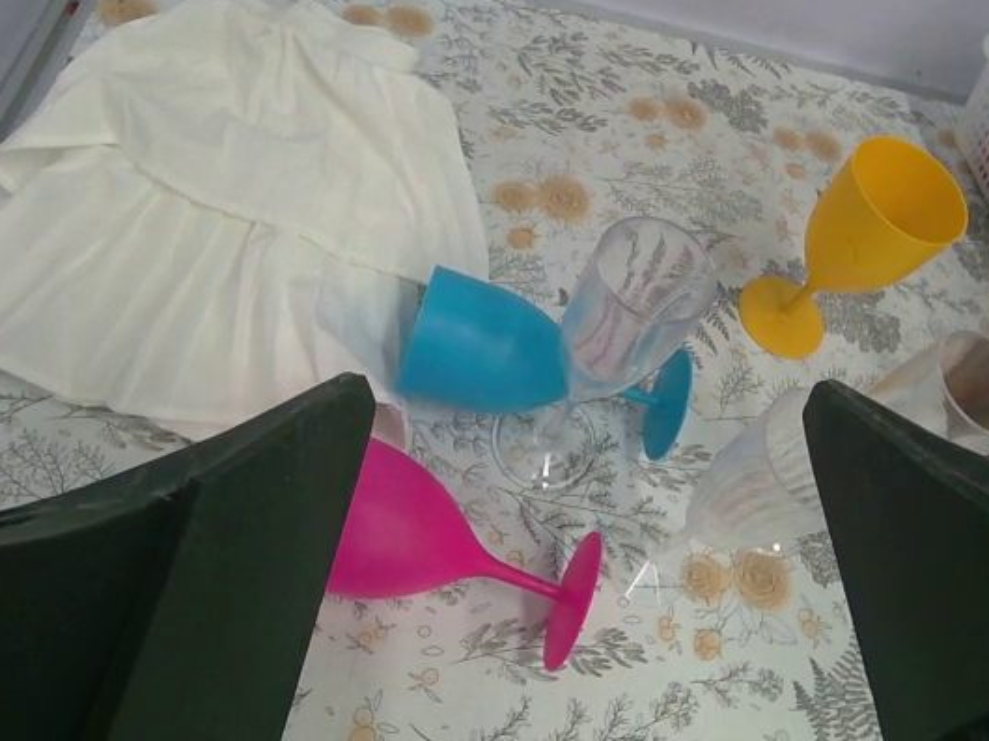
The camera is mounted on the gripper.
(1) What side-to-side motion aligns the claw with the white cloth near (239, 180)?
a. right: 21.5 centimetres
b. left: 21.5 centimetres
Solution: b.
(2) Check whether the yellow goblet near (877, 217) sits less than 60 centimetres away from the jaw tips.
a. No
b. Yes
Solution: b.
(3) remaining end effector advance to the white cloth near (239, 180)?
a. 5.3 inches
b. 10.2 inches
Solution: b.
